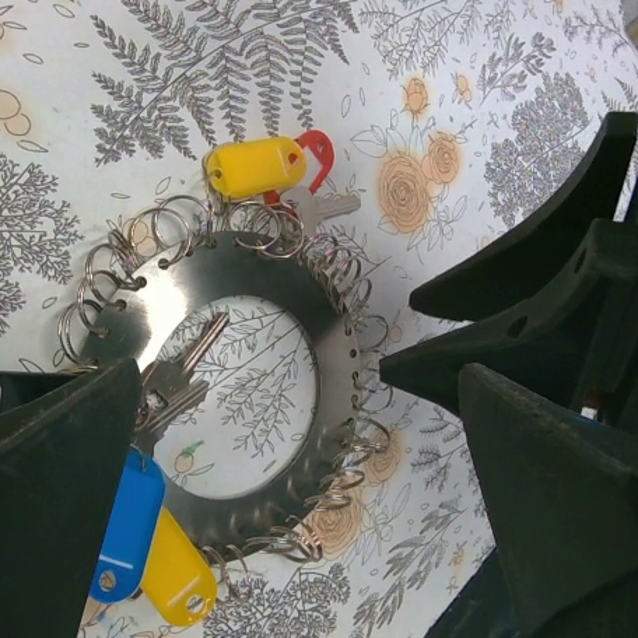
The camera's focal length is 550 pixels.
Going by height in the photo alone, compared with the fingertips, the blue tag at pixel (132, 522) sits lower.
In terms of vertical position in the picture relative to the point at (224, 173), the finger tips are further down.
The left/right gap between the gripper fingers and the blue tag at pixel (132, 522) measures 5.4 cm to the left.
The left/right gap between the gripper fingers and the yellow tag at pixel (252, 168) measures 2.0 cm to the left.
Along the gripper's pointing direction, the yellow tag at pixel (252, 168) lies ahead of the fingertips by 10.9 cm.
